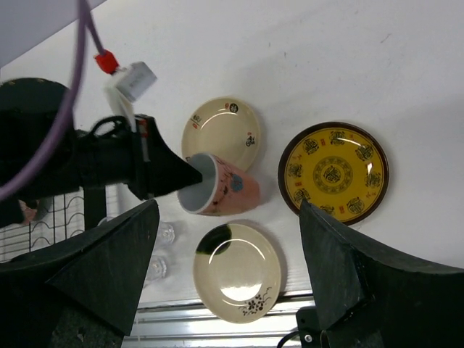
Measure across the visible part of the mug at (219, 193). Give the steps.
True size ≈ 7.2 cm
Edges: (212, 215), (230, 164)
Size in the image = √((230 − 212)² + (215 − 164)²) = 54 px
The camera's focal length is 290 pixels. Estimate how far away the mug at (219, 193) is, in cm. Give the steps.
Distance = focal length × true size ÷ size in the image = 290 × 7.2 ÷ 54 = 38.7 cm
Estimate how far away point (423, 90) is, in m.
0.381
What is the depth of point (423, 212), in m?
0.363
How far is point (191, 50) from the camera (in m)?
0.558
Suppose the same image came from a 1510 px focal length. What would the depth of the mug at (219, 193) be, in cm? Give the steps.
Distance = focal length × true size ÷ size in the image = 1510 × 7.2 ÷ 54 = 201.3 cm
